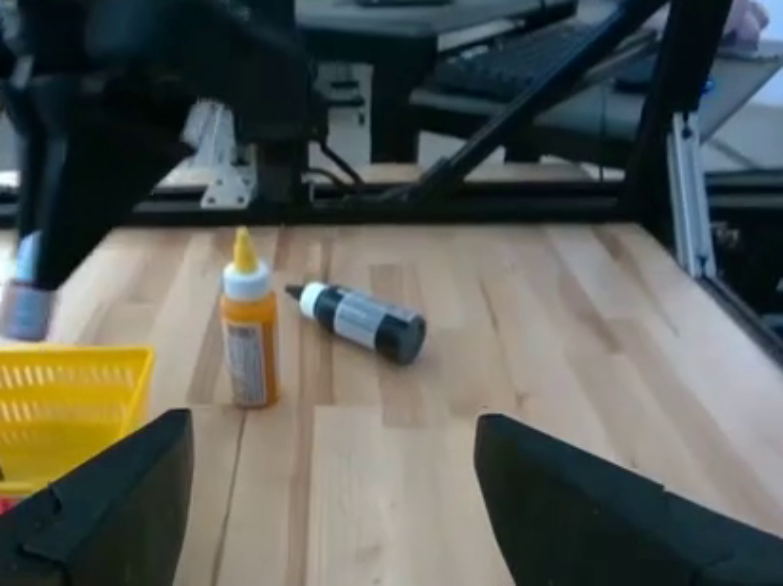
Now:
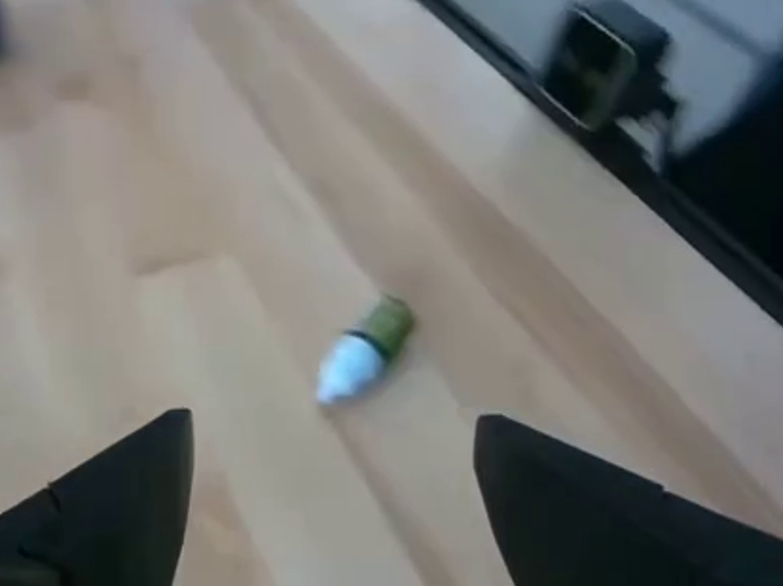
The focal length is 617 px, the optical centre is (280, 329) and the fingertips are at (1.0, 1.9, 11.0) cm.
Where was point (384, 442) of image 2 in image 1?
out of view
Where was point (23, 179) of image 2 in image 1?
[412, 474]
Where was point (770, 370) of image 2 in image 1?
out of view
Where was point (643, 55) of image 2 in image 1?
out of view
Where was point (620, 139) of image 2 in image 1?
out of view
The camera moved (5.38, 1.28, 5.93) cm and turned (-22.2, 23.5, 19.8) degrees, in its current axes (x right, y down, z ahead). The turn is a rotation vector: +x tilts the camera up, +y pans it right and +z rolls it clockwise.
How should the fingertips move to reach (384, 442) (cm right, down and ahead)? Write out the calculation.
Match in image 1: out of view, so can't triangulate
Depth: about 22.4 cm
Right of the camera = (x - centre x) * depth / focal length = (384 - 280) * 22.4 / 617 = 3.8 cm
Down from the camera = (y - centre y) * depth / focal length = (442 - 329) * 22.4 / 617 = 4.1 cm
Offset = (right, down, depth) - fingertips = (3.8, 4.1, 22.4) - (1.0, 1.9, 11.0) = (2.8, 2.2, 11.4) cm
Would the fingertips close on that exact spot? no
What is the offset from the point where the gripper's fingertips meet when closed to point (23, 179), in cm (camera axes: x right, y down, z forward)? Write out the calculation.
Match in image 1: (412, 474)
Lens distortion: small
Without the rotation = (412, 474) rotated by (22.2, -23.5, -19.8) degrees = (156, 224)
Parallax in x = 156 - 23 = 133 px
Pixels from centre = 156 - 280 = -124 px
Depth = (focal length * move right - pixels from centre * move ahead) / parallax = (617 * 5.38 - (-124) * 5.93) / 133 = (3319.46 - (-735.32)) / 133 = 4054.78 / 133 = 30.5 cm
Right of the camera = (x - centre x) * depth / focal length = (23 - 280) * 30.5 / 617 = -12.7 cm
Down from the camera = (y - centre y) * depth / focal length = (179 - 329) * 30.5 / 617 = -7.4 cm
Offset = (right, down, depth) - fingertips = (-12.7, -7.4, 30.5) - (1.0, 1.9, 11.0) = (-13.7, -9.3, 19.5) cm
Would the fingertips close on that exact spot? no
